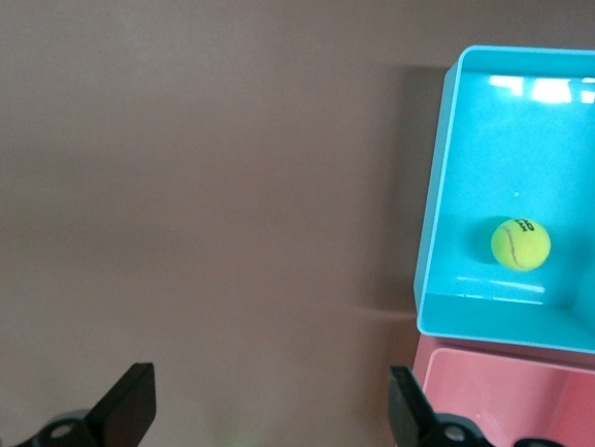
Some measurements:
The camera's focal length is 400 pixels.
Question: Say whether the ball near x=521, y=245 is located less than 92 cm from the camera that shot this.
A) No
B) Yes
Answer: B

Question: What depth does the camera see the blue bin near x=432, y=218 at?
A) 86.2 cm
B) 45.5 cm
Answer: B

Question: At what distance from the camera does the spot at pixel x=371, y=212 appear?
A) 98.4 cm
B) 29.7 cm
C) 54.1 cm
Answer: C

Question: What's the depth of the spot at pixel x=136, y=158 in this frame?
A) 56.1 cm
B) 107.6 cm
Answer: A

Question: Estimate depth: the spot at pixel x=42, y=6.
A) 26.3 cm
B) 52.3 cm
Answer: B

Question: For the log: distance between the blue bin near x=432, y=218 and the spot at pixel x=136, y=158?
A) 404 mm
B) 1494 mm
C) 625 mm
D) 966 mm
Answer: A

